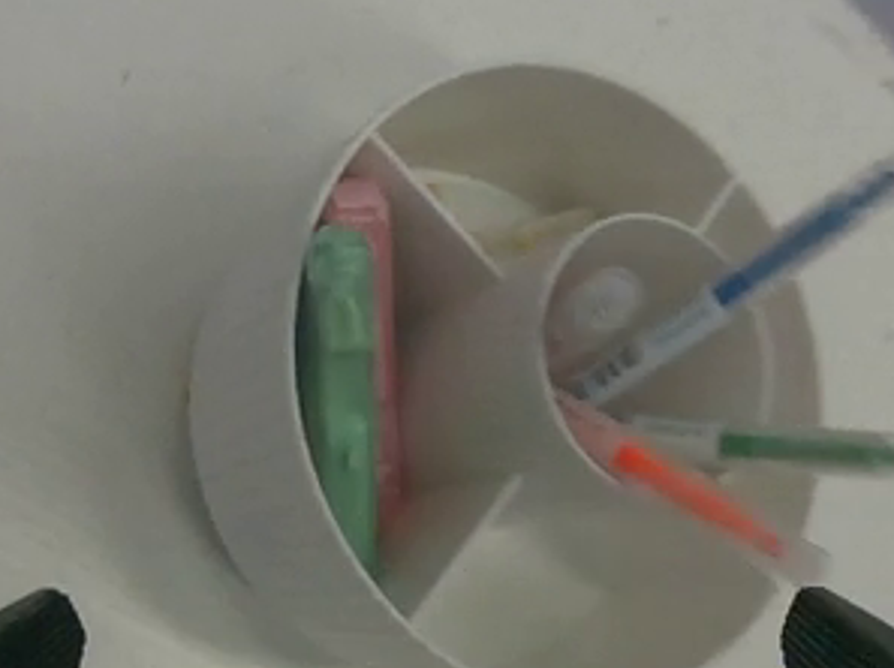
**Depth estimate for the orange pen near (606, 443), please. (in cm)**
24.5 cm or so.

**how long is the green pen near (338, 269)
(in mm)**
Around 60 mm, longest side.

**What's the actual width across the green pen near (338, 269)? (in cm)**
About 1.5 cm across.

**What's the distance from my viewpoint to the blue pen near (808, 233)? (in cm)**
I'd say 24.3 cm.

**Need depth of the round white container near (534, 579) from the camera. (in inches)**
Depth: 13.3 in.

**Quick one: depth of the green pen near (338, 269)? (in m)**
That's 0.230 m.

